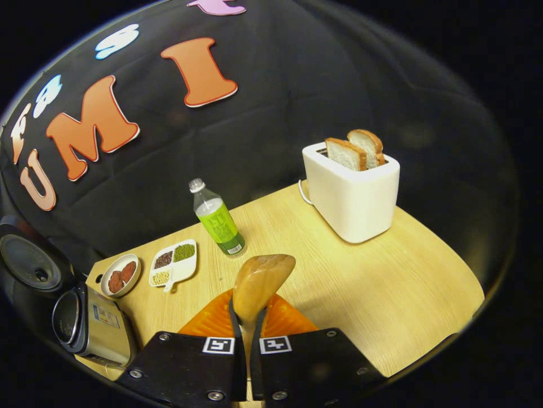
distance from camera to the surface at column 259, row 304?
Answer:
about 9.7 centimeters
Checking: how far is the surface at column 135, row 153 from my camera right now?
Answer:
about 42.2 centimeters
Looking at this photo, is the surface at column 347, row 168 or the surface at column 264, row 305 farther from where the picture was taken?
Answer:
the surface at column 347, row 168
